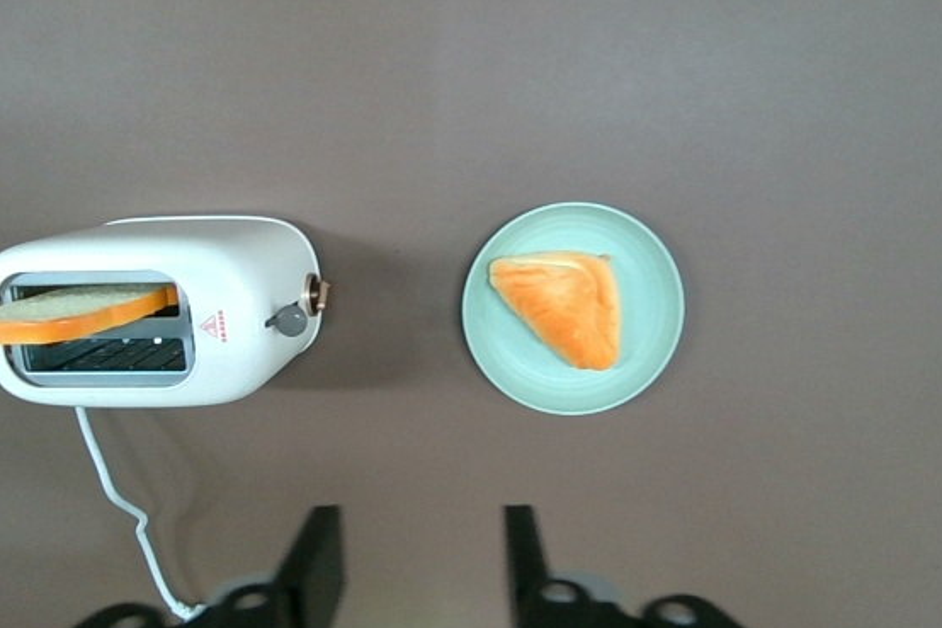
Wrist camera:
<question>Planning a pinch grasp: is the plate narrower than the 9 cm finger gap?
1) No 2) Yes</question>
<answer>1</answer>
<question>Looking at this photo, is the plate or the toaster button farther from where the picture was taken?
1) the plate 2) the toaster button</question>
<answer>1</answer>
